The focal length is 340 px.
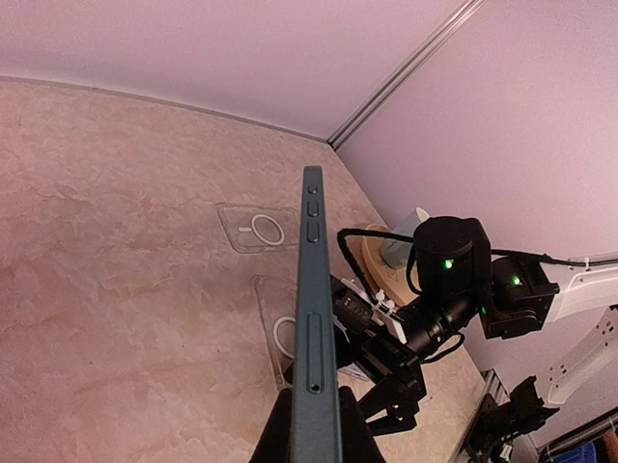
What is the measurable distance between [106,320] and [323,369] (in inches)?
10.05

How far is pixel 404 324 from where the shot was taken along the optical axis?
0.964 feet

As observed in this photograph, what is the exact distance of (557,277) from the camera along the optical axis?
28.4cm

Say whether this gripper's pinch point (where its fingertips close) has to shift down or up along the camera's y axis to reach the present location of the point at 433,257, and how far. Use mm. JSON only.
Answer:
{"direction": "up", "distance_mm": 29}

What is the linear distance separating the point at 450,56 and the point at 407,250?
1.720 ft

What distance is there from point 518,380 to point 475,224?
2.051 ft

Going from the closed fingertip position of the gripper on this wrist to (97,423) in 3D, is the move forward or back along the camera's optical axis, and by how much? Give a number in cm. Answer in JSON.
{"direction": "forward", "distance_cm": 9.9}

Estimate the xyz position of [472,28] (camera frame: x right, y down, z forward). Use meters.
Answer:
(0.410, -0.515, 0.687)

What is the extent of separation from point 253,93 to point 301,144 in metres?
0.17

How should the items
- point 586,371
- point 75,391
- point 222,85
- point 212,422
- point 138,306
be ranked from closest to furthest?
1. point 75,391
2. point 212,422
3. point 138,306
4. point 586,371
5. point 222,85

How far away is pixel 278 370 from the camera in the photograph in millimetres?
341

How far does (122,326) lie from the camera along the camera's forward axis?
26.0 centimetres

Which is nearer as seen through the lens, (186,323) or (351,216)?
(186,323)

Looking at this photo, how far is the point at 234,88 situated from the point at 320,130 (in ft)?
1.07

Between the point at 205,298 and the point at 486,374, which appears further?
the point at 486,374

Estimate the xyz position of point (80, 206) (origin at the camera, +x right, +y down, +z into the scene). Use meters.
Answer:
(-0.237, -0.026, 0.297)

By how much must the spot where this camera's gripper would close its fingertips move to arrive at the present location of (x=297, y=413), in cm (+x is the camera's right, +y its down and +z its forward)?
(-0.4, -1.1, -2.7)

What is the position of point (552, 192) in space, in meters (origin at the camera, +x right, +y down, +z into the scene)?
(0.527, -0.086, 0.608)

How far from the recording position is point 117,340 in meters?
0.25

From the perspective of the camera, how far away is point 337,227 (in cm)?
62.3

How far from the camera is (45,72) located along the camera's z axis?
356 mm

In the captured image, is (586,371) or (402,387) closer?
(402,387)

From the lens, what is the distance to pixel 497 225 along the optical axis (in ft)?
2.28

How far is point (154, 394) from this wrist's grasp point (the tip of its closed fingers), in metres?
0.21

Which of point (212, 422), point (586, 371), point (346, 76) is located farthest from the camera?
point (346, 76)

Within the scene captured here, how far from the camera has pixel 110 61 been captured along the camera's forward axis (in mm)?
417

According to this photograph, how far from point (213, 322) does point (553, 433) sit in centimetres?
85.4
